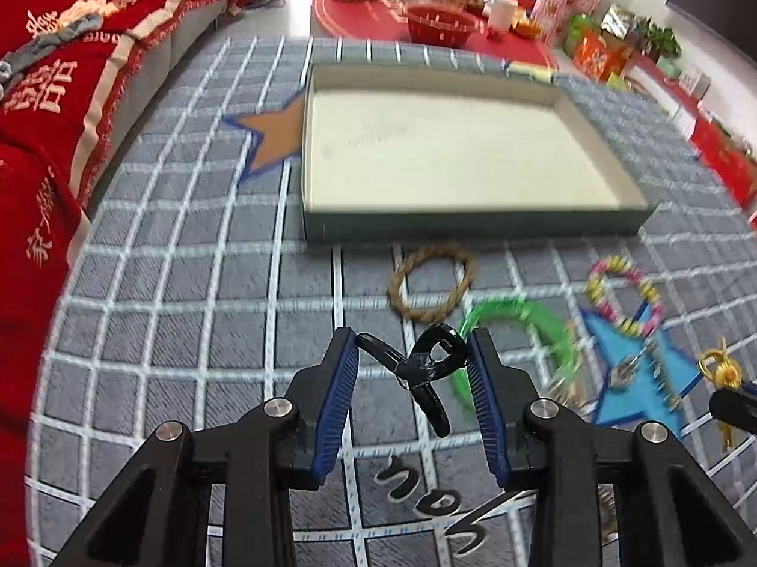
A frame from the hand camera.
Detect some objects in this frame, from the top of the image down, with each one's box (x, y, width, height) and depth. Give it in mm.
red plastic basket: [405, 3, 75, 46], 702 mm
green potted plant: [645, 22, 36, 40], 1750 mm
white shallow box: [302, 64, 352, 177], 304 mm
brown braided bracelet: [387, 244, 89, 80], 215 mm
colorful beaded bracelet: [586, 256, 78, 82], 265 mm
green plastic ring: [452, 299, 128, 108], 230 mm

